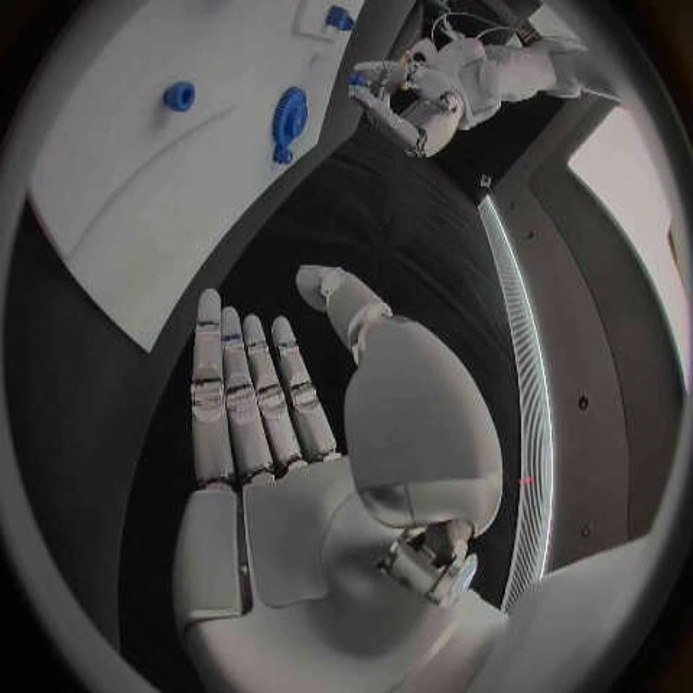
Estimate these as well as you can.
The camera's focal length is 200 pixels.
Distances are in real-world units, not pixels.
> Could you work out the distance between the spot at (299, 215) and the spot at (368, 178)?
About 0.662m
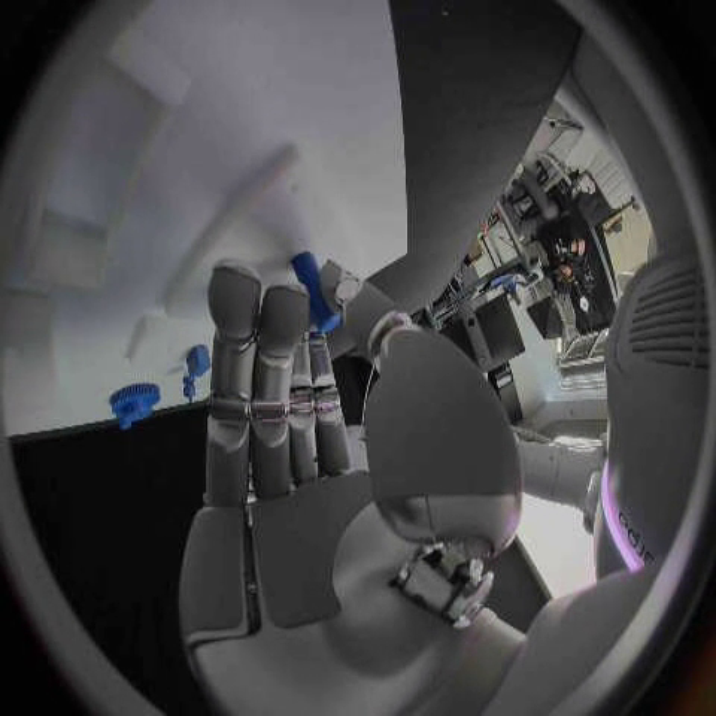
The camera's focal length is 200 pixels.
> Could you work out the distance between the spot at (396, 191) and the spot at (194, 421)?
About 0.915m
